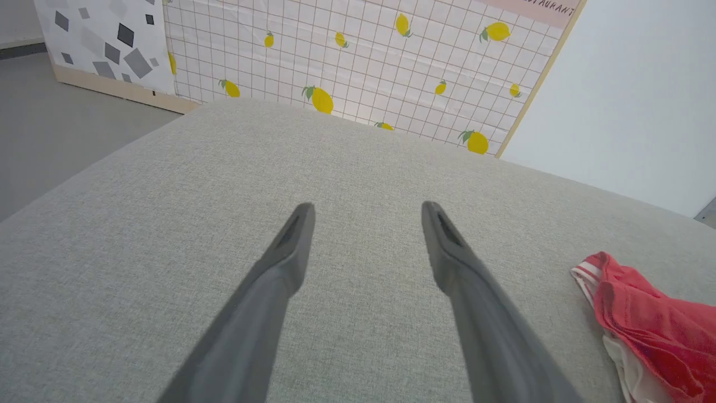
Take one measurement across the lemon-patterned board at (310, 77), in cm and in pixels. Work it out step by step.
Real size ≈ 125.3 cm
Endpoints: (176, 77), (540, 77)
Size in pixels = 540 - 176 = 364 px
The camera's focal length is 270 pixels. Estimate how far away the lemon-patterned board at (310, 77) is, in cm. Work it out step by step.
Distance = focal length * real size / size in pixels = 270 * 125.3 / 364 = 92.9 cm
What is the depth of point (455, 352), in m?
0.20
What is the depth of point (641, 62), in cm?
92.1
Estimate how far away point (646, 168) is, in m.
1.14
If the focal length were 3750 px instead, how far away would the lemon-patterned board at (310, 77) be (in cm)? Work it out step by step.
Distance = focal length * real size / size in pixels = 3750 * 125.3 / 364 = 1290.9 cm
